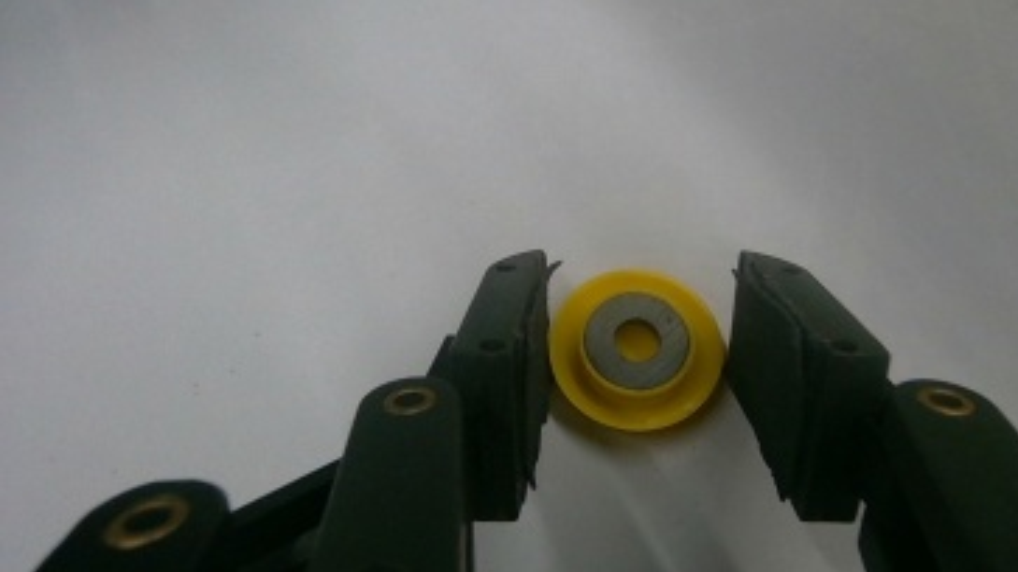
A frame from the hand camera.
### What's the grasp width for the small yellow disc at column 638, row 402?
About 2.6 centimetres across.

